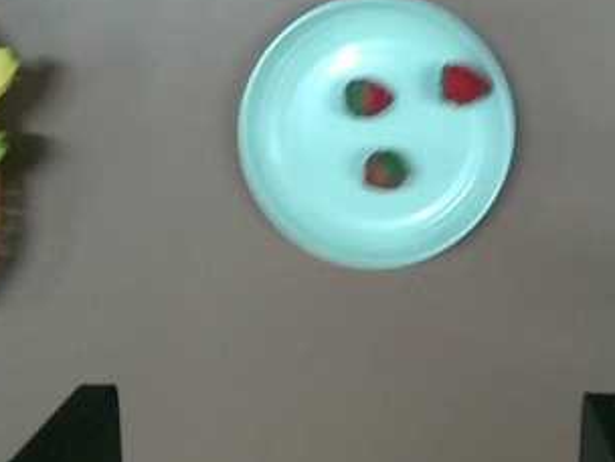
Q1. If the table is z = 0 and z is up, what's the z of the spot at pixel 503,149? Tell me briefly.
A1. It's 0.8 inches up.

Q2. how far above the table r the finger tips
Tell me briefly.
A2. I'd estimate 17.2 inches.

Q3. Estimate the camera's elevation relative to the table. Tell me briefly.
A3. The camera is at 23.2 inches.

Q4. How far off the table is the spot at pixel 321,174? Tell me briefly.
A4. Its height is 0.0 inches.

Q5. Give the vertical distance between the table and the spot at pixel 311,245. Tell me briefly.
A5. It's 0.9 inches up.

